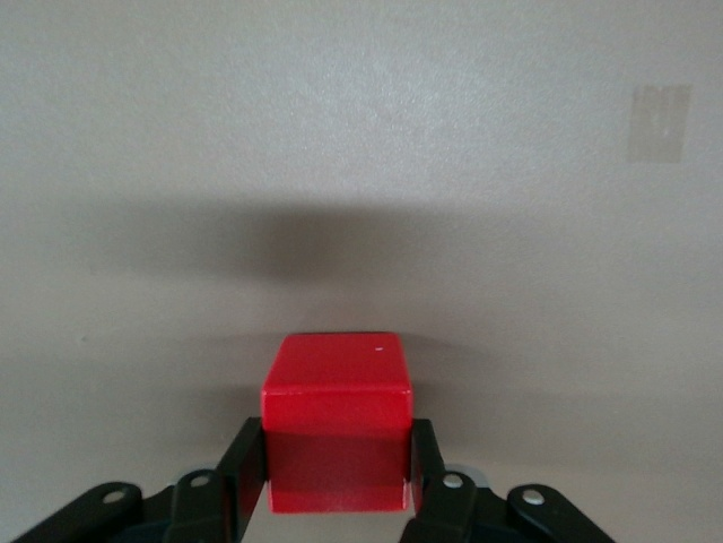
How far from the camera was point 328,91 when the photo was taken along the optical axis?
0.533ft

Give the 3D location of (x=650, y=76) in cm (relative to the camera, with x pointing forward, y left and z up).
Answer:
(16.4, -10.8, 7.5)

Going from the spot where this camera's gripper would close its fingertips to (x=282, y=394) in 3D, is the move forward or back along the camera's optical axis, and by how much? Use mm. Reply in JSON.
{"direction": "back", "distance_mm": 20}

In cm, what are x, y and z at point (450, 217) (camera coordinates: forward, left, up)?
(17.5, -3.4, 2.3)

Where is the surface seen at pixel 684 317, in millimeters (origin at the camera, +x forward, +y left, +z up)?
(187, -137, -18)

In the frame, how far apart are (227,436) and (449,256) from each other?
125 mm

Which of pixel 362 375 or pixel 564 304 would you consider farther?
pixel 564 304

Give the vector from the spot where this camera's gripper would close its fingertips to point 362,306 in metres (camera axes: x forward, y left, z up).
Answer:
(0.018, -0.009, 0.050)

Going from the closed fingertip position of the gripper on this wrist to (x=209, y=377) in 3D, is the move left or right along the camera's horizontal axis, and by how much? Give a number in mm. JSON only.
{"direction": "left", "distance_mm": 57}

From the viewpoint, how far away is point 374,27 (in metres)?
0.158

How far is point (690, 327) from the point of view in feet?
0.616

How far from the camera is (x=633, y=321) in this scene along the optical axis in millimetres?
186

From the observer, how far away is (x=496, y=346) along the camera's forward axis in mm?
188

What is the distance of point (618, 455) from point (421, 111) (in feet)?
0.583

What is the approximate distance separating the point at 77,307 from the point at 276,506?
11.4 centimetres

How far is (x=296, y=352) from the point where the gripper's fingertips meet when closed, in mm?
37

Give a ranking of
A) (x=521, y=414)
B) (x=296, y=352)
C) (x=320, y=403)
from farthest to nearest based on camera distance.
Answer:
(x=521, y=414) > (x=296, y=352) > (x=320, y=403)

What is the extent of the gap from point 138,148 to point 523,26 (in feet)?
0.494

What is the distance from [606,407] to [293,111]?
7.26 inches

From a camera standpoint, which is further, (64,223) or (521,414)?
(521,414)

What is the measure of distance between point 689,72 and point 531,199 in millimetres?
73

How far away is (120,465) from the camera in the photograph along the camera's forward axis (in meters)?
0.197

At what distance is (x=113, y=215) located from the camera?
0.171 meters

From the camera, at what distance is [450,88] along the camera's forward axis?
163mm

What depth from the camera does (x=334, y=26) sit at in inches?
6.20

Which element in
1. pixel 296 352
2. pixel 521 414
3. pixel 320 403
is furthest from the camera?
pixel 521 414

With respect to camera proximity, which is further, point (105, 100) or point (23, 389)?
point (23, 389)
